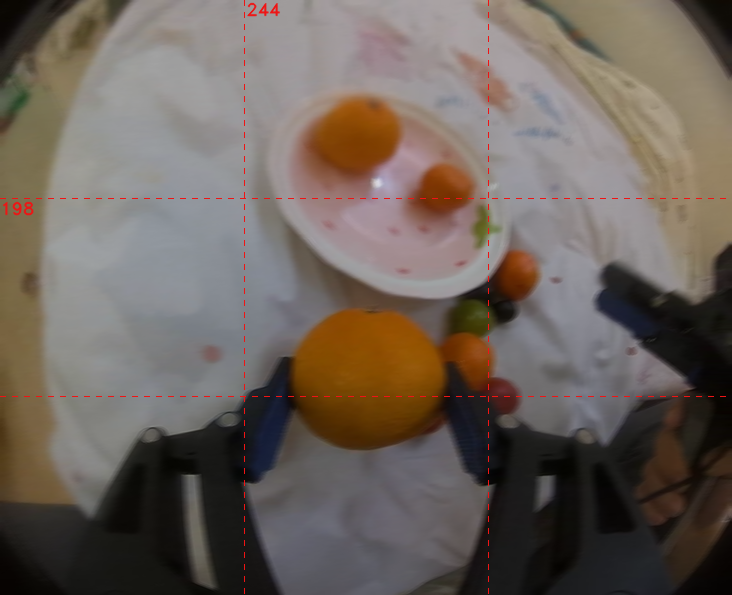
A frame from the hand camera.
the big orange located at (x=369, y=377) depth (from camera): 90 mm
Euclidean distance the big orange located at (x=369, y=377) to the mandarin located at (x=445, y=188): 165 mm
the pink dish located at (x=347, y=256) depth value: 167 mm
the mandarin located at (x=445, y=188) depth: 200 mm
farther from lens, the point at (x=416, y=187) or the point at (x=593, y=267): the point at (x=593, y=267)
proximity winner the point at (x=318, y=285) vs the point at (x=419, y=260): the point at (x=318, y=285)
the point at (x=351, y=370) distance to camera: 91 mm
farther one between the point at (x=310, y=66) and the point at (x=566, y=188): the point at (x=566, y=188)
